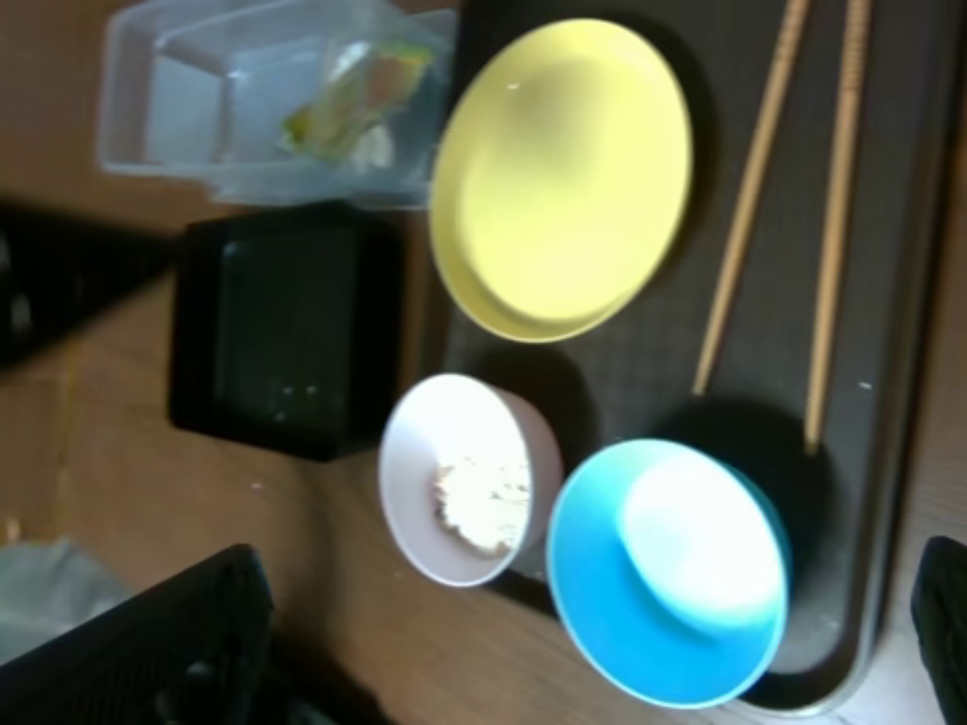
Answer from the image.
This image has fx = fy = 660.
The side of the image the white bowl at pixel <456, 413> must move toward to reach the light blue bowl at pixel <679, 665> is the right.
The pale yellow plate at pixel <565, 162> is, relative to the gripper in this image, on the left.
Toward the pale yellow plate at pixel <565, 162>, the white bowl at pixel <456, 413> must move in the image in this vertical direction: up.
The vertical direction in the image that takes the gripper away from the light blue bowl at pixel <679, 665> is up.
